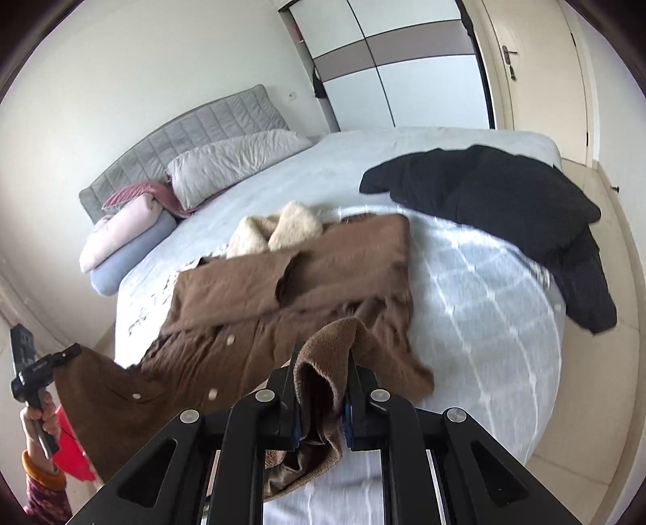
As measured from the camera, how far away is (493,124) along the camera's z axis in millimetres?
1234

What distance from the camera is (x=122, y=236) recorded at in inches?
34.87

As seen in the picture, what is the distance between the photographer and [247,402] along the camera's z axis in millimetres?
71

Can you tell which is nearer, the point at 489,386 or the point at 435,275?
the point at 489,386

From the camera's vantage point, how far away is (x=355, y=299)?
32.1cm

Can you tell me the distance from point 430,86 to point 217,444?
2.106 meters

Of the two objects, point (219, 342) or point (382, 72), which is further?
point (382, 72)

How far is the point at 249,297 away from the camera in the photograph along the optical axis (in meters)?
0.410

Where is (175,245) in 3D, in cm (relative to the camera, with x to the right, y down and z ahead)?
(-61.7, -14.3, 91.2)

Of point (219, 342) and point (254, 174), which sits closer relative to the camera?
point (219, 342)

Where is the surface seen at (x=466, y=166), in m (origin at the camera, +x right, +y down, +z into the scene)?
(0.234, -0.184, 0.327)

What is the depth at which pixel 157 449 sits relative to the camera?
4.7cm

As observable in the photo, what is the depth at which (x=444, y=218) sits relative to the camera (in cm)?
39.5

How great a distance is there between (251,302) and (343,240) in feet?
0.621

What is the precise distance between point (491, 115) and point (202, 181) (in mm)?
1968

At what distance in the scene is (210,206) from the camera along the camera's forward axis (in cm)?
116.2

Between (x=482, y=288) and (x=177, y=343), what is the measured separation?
516 mm

